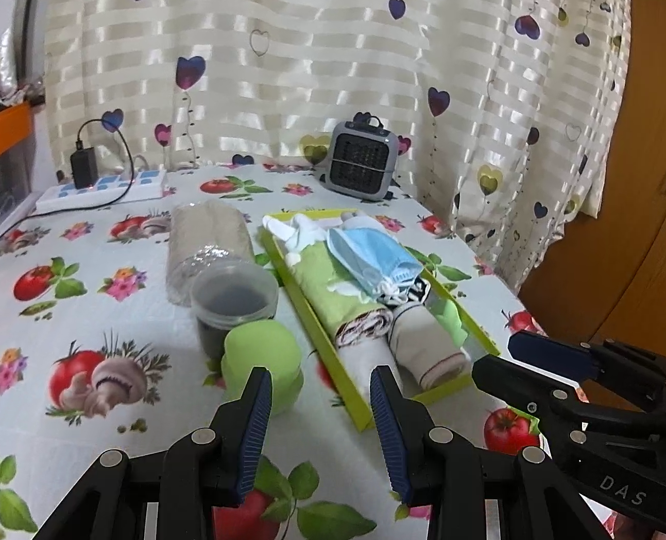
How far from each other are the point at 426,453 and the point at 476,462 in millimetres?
14

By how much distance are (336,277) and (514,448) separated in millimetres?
229

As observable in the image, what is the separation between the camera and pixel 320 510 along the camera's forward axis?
0.539 ft

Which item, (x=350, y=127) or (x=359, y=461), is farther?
(x=350, y=127)

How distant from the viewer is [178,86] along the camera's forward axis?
0.455 m

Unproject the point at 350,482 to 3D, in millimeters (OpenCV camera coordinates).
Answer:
(14, 147, 185)

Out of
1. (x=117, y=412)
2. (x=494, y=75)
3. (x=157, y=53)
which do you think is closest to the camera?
(x=117, y=412)

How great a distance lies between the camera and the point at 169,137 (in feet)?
1.738

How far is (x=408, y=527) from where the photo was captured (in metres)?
0.159

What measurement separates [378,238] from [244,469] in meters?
0.244

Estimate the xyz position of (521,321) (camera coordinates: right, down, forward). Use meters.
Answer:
(0.247, 0.063, 0.360)

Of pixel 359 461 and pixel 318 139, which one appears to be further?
pixel 318 139

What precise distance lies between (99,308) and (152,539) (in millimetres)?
231

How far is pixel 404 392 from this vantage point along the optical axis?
23.6cm

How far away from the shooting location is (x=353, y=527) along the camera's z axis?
0.516 feet

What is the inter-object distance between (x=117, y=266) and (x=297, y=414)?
27.3 centimetres

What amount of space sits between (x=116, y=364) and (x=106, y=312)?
70 mm

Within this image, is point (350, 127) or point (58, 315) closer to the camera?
point (58, 315)

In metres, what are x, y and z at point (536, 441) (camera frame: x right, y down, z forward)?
(0.198, 0.158, 0.224)

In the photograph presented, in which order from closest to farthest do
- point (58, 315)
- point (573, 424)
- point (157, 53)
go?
point (573, 424) → point (58, 315) → point (157, 53)

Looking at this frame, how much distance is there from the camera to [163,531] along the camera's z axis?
0.129 feet

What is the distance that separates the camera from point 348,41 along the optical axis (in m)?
0.506

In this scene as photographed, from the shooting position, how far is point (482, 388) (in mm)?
135
